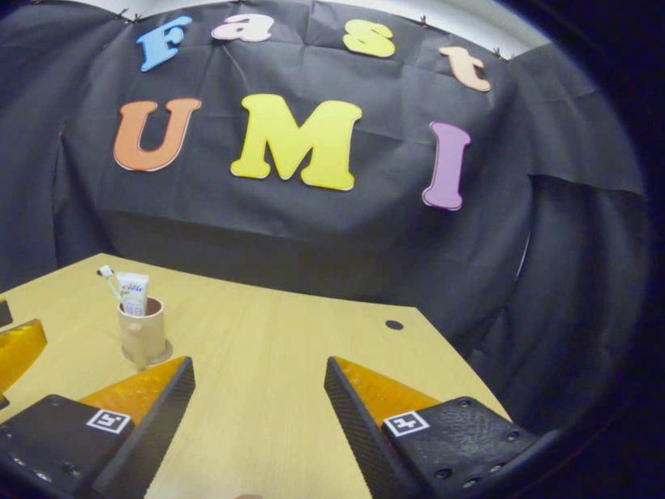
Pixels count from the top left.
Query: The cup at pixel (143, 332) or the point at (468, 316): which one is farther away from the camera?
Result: The point at (468, 316)
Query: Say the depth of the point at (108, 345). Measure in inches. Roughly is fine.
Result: 11 inches
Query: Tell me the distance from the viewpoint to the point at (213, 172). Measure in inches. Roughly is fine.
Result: 23 inches
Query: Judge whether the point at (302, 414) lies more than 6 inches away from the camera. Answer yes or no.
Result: Yes
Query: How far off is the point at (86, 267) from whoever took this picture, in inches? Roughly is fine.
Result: 20 inches
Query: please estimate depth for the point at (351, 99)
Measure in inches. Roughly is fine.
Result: 23 inches
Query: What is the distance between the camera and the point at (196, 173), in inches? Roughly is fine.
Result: 23 inches
